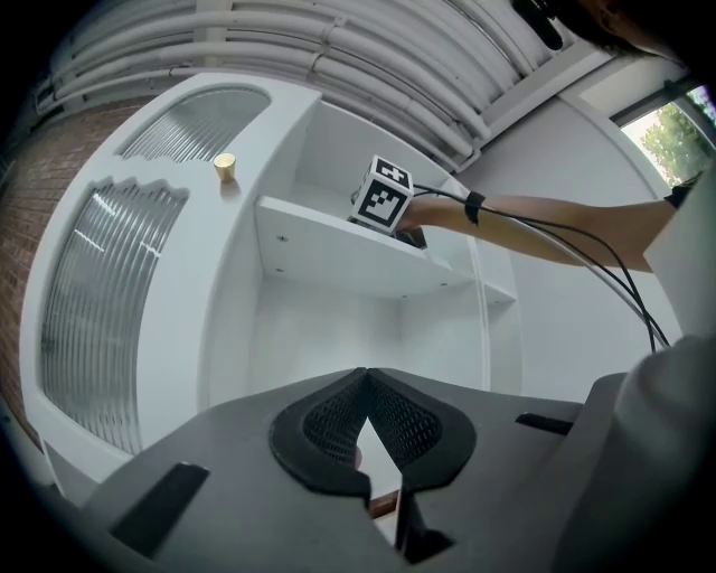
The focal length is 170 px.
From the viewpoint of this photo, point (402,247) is 0.230 m away.
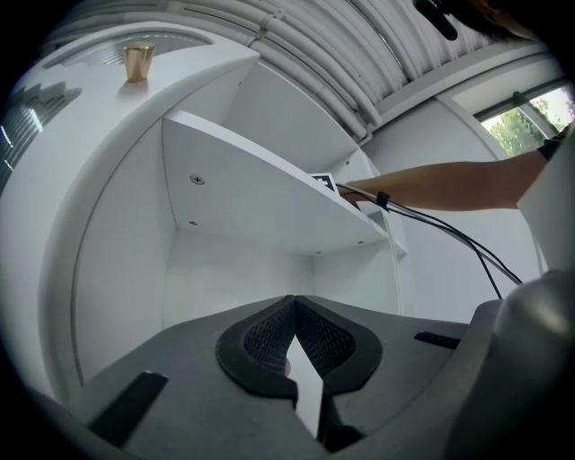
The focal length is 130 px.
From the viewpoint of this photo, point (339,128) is 0.339 m away.
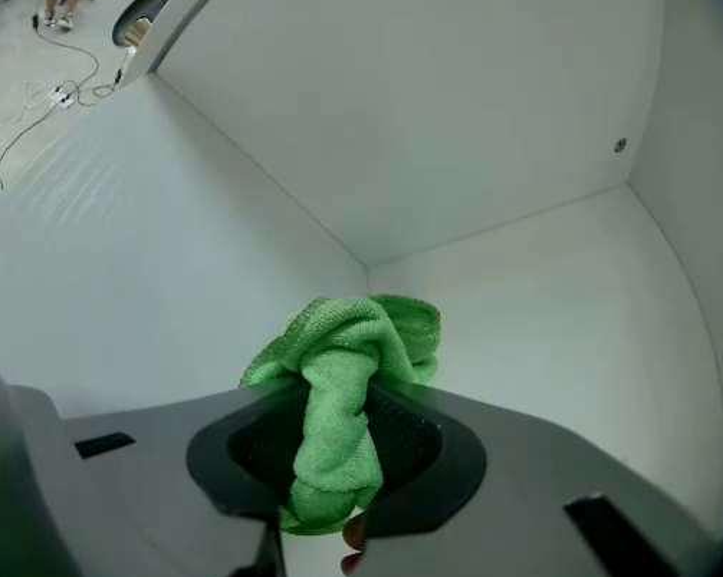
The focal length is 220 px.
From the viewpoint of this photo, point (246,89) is 0.076 m away.
